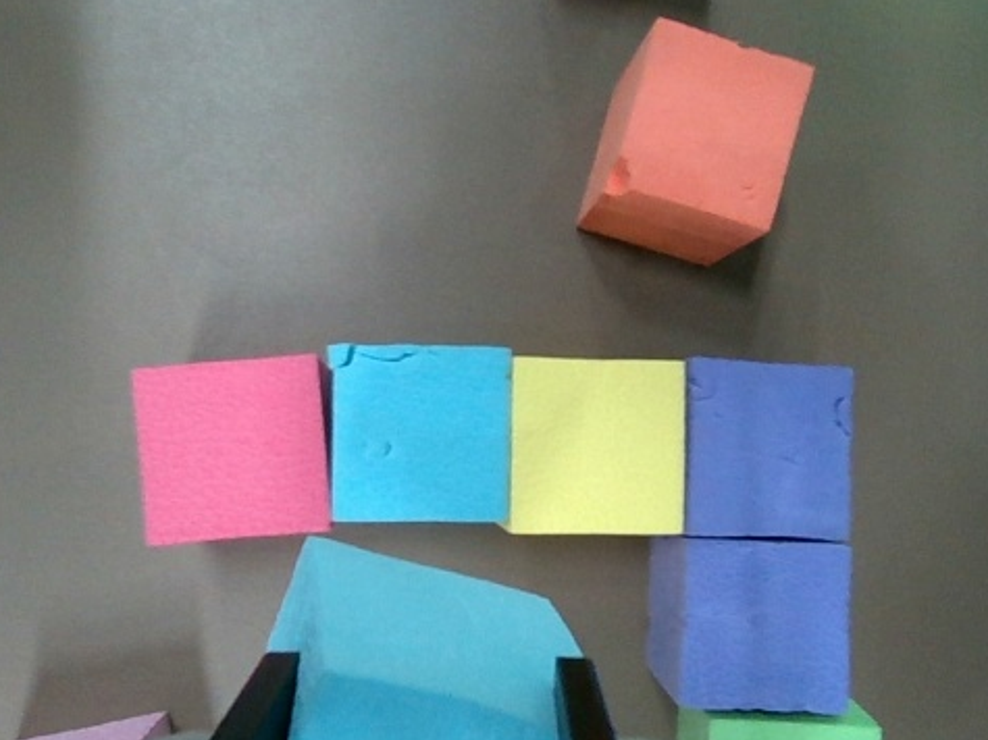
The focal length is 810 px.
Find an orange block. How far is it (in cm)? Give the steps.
Pixel: (704, 119)
Edge pixels: (664, 253), (728, 40)
Span in pixels = √((728 − 664)² + (253 − 40)²) = 222 px
Physical span ≈ 8.1 cm
Distance = focal length × physical span / span in pixels = 810 × 8.1 / 222 = 29.6 cm
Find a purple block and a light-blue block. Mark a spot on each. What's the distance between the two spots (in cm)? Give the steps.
Purple block: pixel (749, 614), depth ≈ 27.7 cm
Light-blue block: pixel (421, 412), depth ≈ 26.6 cm
Offset in the image plane ≈ 13.2 cm
Depth offset = 27.7 − 26.6 = 1.1 cm
Straight-line distance = √(offset in the image plane² + depth offset²) = √(13.2² + 1.1²) = 13.2 cm
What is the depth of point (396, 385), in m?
0.266
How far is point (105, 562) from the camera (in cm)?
31.6
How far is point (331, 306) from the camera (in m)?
0.325
